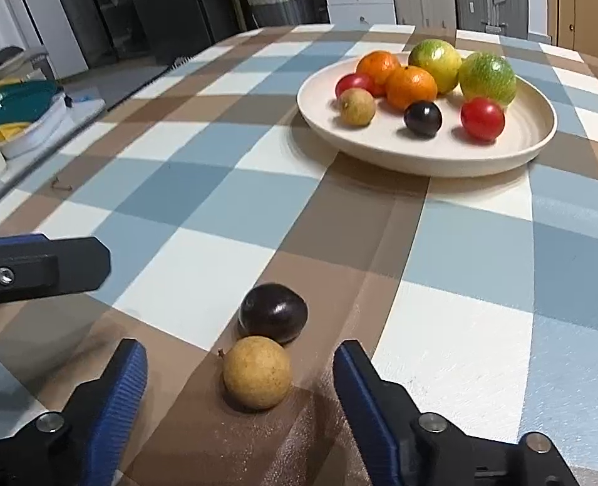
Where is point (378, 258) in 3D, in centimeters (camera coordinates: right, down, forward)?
(3.9, 0.8, 18.6)

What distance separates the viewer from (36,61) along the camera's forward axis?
1344 millimetres

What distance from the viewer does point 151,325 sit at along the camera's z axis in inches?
6.81

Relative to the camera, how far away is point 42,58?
1412mm

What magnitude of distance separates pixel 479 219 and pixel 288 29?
526 mm

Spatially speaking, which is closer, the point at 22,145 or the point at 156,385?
the point at 156,385

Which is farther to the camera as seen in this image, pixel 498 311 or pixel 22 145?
pixel 22 145

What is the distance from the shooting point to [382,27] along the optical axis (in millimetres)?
522

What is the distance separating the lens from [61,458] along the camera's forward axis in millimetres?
58

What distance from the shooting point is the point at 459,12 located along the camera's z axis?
1.471m

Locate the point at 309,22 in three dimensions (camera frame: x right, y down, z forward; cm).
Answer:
(9.6, -121.2, 187.6)

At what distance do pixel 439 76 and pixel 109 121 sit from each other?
36.0cm

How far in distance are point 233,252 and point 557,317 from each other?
16.8cm

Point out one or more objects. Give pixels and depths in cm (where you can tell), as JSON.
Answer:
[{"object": "dark plum", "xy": [272, 312], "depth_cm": 14.6}, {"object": "plate", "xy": [528, 146]}, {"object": "tan fruit", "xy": [257, 372], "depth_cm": 12.5}]

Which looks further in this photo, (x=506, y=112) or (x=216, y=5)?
(x=216, y=5)

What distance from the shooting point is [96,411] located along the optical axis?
2.87 inches

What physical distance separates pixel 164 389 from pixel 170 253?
87mm

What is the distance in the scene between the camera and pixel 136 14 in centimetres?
218.0
